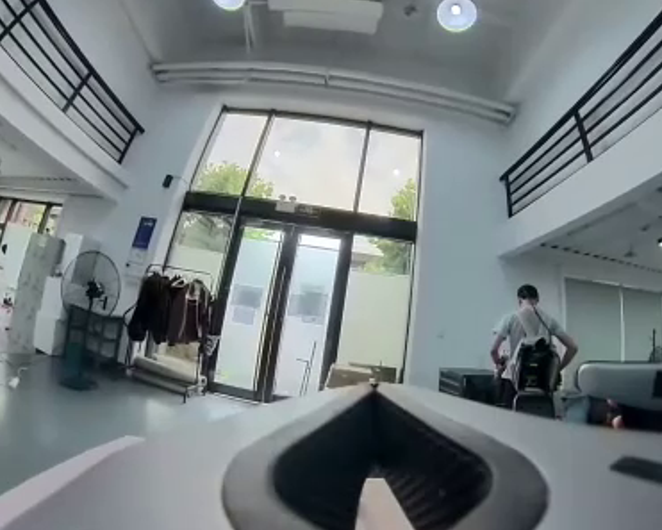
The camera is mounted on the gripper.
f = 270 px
From the camera, how far is the point at x=168, y=182? (in m) Return JSON.
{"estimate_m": 3.73}
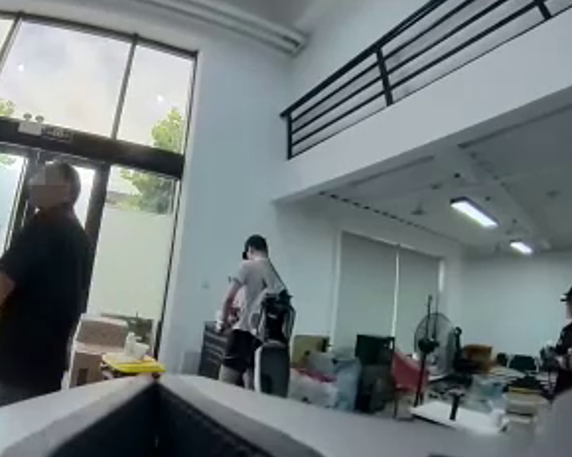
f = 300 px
From the camera, how far is the point at x=308, y=172? (in m) Return JSON.
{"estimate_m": 3.55}
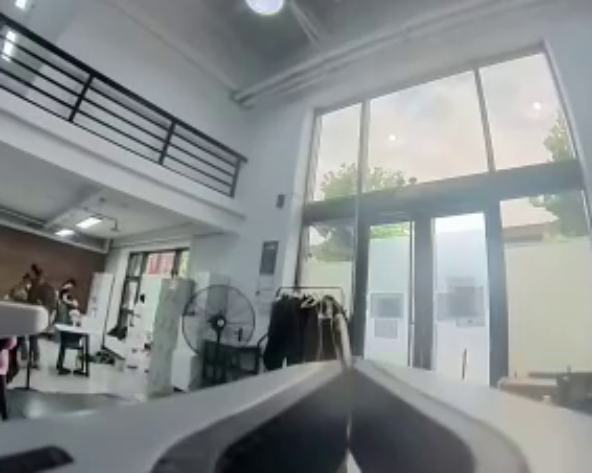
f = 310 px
From the camera, how far is the point at x=80, y=371? (in m) Return JSON.
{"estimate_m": 4.62}
